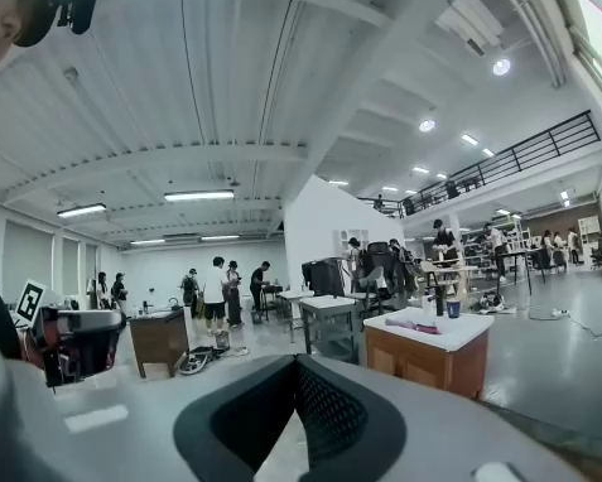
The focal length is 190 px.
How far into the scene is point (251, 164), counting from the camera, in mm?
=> That's 2972 mm.
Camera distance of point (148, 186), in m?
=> I'd say 2.839 m.
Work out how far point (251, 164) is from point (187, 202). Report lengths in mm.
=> I get 1943 mm.
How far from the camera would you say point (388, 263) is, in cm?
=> About 262.4 cm.
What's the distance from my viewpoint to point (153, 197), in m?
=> Looks like 3.270 m.
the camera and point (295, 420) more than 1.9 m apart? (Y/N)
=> N
